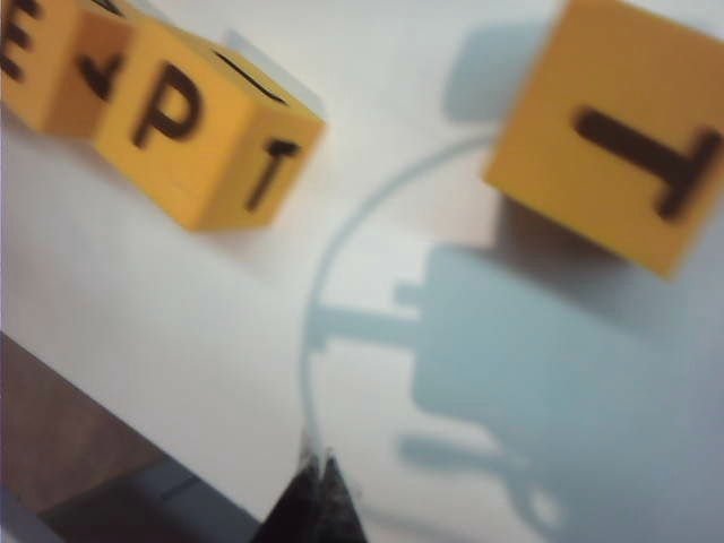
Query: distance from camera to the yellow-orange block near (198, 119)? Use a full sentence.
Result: Along the camera's viewing axis, the yellow-orange block near (198, 119) is 165 mm out.
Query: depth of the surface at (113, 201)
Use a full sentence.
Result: The distance from the camera to the surface at (113, 201) is 251 mm.
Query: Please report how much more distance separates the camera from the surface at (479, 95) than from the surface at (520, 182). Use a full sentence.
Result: Subtracting the depth of the surface at (520, 182) from that of the surface at (479, 95) gives 49 mm.
